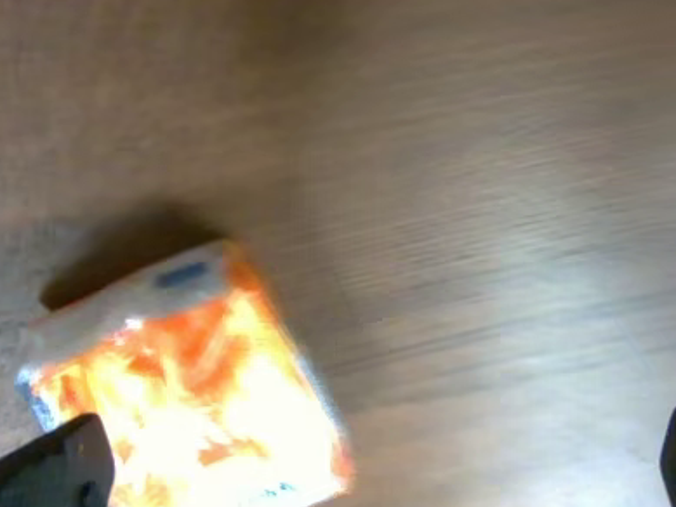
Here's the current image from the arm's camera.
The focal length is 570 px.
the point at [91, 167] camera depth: 121 mm
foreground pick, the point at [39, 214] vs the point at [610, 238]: The point at [39, 214]
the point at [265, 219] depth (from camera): 133 mm
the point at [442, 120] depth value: 126 mm
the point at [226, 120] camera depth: 119 mm
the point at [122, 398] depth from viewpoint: 123 mm
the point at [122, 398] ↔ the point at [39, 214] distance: 42 mm
